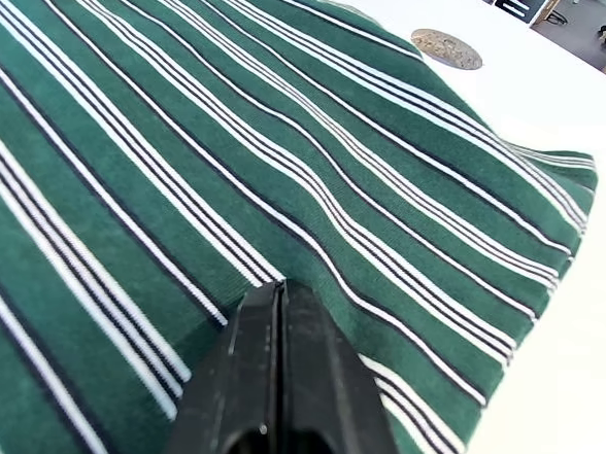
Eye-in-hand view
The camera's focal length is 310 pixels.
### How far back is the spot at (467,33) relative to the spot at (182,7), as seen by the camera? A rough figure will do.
About 12 cm.

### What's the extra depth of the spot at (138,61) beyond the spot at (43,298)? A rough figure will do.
About 6 cm.

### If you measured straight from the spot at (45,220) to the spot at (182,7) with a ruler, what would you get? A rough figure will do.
About 15 cm.

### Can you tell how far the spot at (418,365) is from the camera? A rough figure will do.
About 9 cm.

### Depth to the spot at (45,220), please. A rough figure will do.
About 10 cm.

